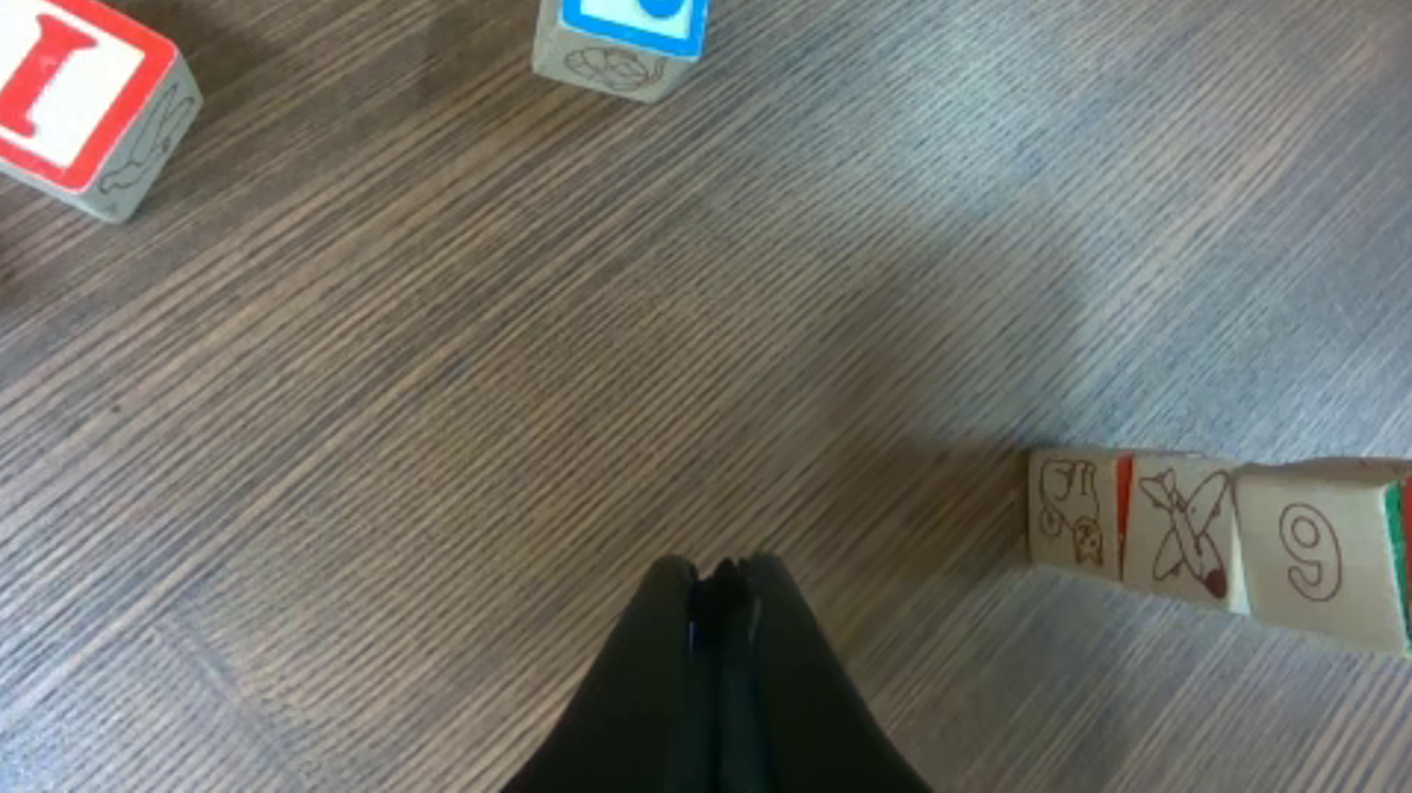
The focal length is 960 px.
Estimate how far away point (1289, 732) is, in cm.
26.6
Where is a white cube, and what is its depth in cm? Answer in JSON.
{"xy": [51, 86], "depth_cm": 15.2}
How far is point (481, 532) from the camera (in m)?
0.195
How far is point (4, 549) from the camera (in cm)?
16.6
